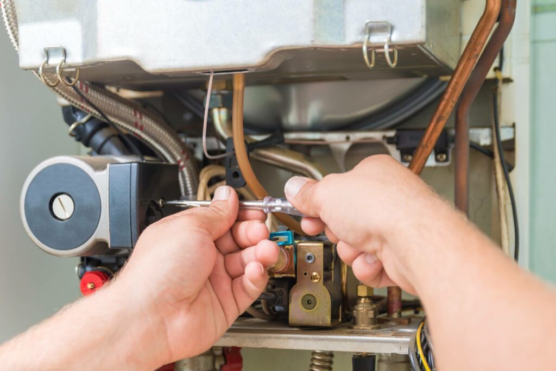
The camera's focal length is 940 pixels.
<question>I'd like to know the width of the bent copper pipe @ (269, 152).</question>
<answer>0.020 meters</answer>
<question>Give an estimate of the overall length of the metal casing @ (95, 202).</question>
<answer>0.145 meters</answer>
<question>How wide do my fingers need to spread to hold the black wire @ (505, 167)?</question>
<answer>0.005 meters</answer>
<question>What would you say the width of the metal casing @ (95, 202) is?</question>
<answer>0.090 meters</answer>
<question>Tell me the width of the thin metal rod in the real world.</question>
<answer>0.003 meters</answer>
